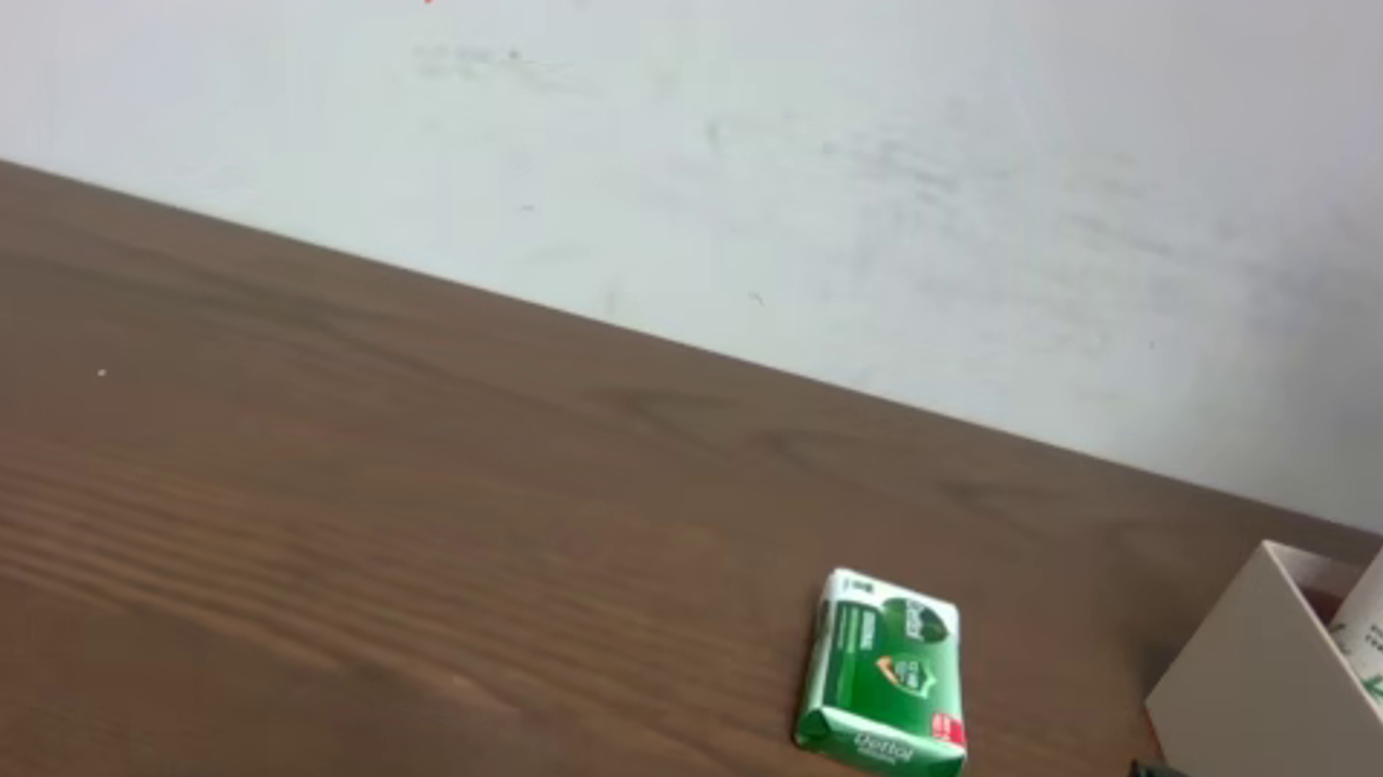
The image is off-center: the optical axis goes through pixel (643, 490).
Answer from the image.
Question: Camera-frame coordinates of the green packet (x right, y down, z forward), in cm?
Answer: (8.2, 7.7, 33.1)

